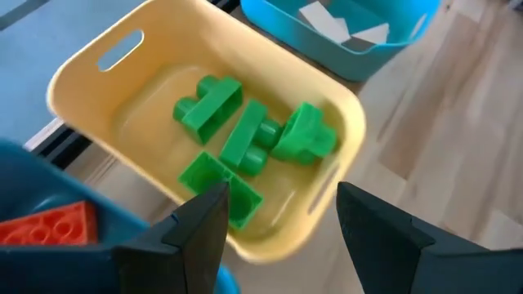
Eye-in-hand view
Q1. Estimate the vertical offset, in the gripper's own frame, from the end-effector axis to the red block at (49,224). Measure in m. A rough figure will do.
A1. The red block at (49,224) is 0.07m down.

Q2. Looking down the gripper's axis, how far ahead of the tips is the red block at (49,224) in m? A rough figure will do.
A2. 0.07m.

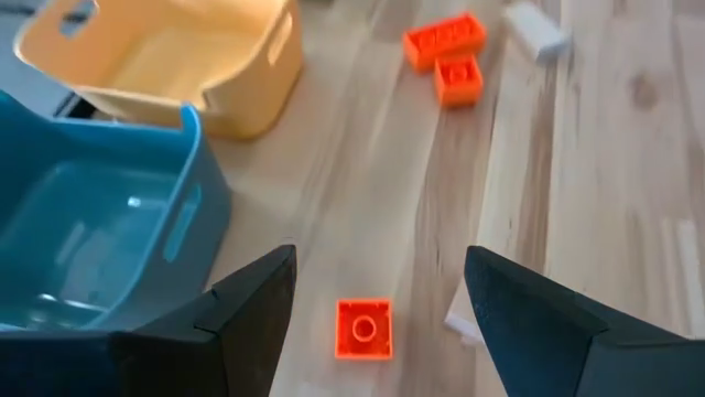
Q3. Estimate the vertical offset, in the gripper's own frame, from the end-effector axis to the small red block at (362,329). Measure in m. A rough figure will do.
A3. The small red block at (362,329) is 0.09m down.

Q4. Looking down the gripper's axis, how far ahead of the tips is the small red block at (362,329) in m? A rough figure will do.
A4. 0.08m.

